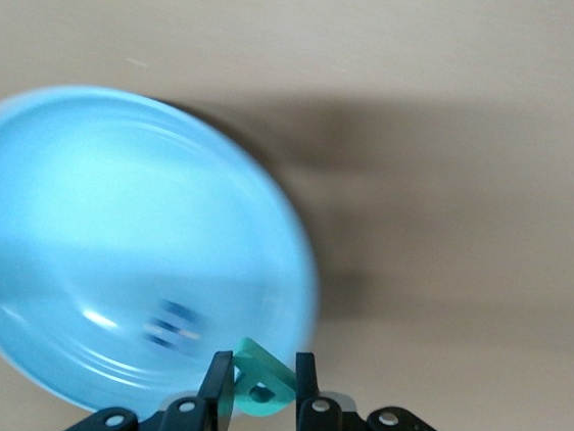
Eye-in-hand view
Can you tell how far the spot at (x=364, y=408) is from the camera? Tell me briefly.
Approximately 0.250 m.
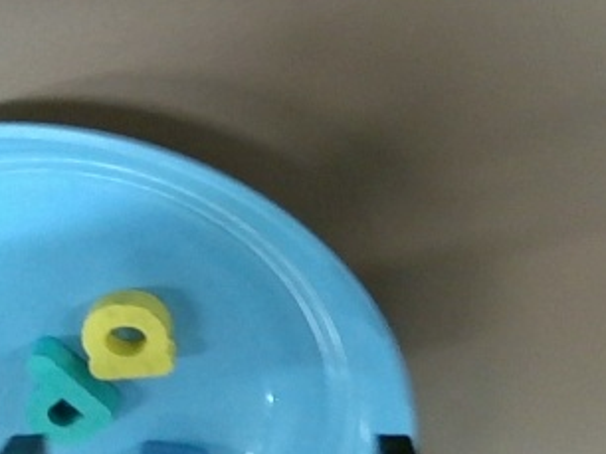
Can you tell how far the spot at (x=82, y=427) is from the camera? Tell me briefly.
Approximately 0.228 m.
